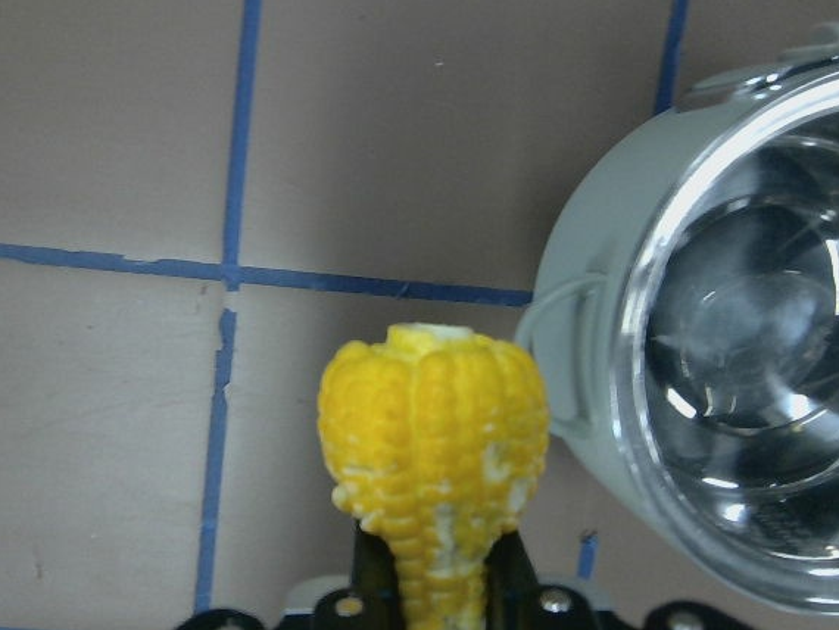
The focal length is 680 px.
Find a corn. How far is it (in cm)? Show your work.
Location: (434, 414)
Edge pixels: (334, 488), (535, 488)
Apparent size = 535 - 334 = 201 px
True size ≈ 3.9 cm
Depth = focal length · true size / apparent size = 680 · 3.9 / 201 = 13.2 cm
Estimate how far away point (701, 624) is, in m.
0.104
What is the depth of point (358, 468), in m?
0.128
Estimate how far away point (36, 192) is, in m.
0.392
